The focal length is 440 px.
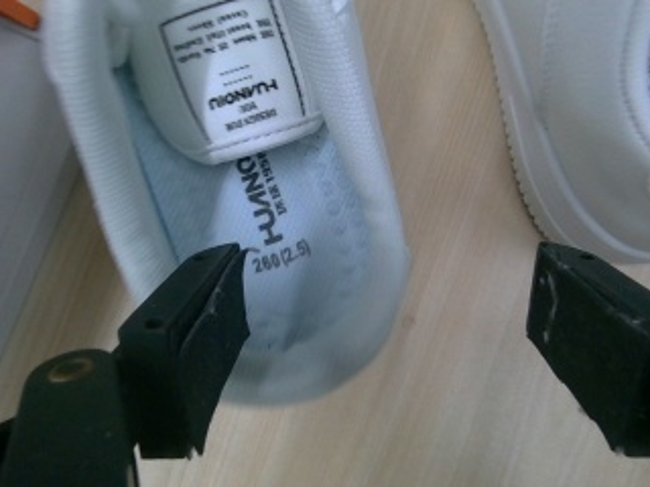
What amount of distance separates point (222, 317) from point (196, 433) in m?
0.022

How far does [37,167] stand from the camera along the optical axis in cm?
18.5

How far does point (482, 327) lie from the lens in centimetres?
19.5

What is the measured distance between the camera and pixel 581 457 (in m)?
0.194

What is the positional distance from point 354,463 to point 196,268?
147 millimetres

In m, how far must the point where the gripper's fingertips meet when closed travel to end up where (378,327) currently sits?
0.025

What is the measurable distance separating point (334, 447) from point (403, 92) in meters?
0.161

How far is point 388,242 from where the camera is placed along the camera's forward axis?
127mm

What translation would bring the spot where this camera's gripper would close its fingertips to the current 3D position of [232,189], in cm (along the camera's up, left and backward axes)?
(2.6, 4.7, -4.3)

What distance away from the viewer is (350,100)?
123 mm

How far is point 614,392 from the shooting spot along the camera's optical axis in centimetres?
7.2

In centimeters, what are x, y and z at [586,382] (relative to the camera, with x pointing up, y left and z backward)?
(-2.6, -4.9, -8.0)

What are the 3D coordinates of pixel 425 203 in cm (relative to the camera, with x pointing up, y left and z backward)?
(1.8, -4.5, -19.4)

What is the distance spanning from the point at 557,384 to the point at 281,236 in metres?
0.144

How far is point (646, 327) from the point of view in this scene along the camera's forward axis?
0.065 metres

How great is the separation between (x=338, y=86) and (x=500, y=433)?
6.55 inches

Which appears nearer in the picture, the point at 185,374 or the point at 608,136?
the point at 185,374

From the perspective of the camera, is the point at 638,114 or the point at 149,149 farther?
the point at 149,149

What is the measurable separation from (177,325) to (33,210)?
151 mm

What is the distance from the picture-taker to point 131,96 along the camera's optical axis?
149 mm

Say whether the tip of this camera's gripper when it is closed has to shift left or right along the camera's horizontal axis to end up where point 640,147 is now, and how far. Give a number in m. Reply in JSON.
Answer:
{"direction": "right", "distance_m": 0.071}

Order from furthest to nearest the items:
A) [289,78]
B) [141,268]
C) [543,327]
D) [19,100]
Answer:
[19,100], [289,78], [141,268], [543,327]

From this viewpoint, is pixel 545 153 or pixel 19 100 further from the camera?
pixel 19 100

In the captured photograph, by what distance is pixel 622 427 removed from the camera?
7.0 cm

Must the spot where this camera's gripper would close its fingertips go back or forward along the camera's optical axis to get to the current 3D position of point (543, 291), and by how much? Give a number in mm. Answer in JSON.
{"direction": "back", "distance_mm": 19}

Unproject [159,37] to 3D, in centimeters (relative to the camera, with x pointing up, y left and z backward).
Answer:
(6.5, 5.2, -14.1)

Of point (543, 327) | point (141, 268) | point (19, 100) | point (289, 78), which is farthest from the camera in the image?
point (19, 100)
